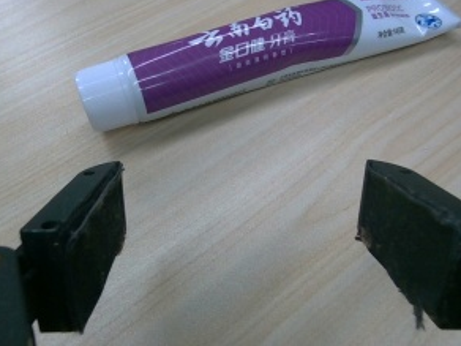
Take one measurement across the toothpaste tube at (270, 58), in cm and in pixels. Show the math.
True span ≈ 3.1 cm
Edges: (258, 16), (277, 82)
Span in pixels = sqrt((277 - 258)^2 + (82 - 16)^2) = 69 px
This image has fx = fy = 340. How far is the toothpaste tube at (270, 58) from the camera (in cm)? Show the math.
Distance = focal length * true span / span in pixels = 340 * 3.1 / 69 = 15.3 cm
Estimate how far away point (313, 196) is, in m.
0.141
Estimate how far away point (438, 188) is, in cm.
7.7
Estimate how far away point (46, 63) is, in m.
0.182
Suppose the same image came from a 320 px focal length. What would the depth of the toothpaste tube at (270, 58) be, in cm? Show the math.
Distance = focal length * true span / span in pixels = 320 * 3.1 / 69 = 14.4 cm
